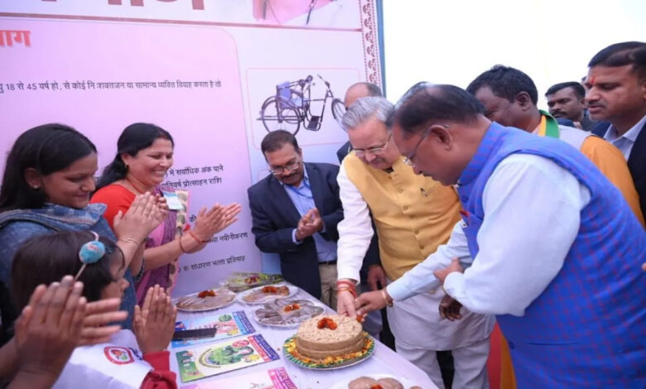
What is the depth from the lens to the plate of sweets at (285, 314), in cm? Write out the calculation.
Edge pixels: (254, 311), (325, 311)
True span parallel to the image plane ≈ 36.8 cm
Span in the image = 325 - 254 = 71 px
Focal length ≈ 420 px
Distance = focal length × true span / span in the image = 420 × 36.8 / 71 = 217.7 cm
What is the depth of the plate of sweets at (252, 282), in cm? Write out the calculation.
Edge pixels: (222, 285), (280, 274)
True span parallel to the image plane ≈ 40.1 cm
Span in the image = √((280 - 222)² + (285 - 274)²) = 59 px
Distance = focal length × true span / span in the image = 420 × 40.1 / 59 = 285.5 cm
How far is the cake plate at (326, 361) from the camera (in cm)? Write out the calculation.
Edge pixels: (283, 353), (374, 351)
True span parallel to the image plane ≈ 35.2 cm
Span in the image = √((374 - 283)² + (353 - 351)²) = 91 px
Distance = focal length × true span / span in the image = 420 × 35.2 / 91 = 162.5 cm
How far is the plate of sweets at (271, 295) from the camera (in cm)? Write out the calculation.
Edge pixels: (238, 301), (298, 287)
True span parallel to the image plane ≈ 37.5 cm
Span in the image = √((298 - 238)² + (301 - 287)²) = 62 px
Distance = focal length × true span / span in the image = 420 × 37.5 / 62 = 254.0 cm
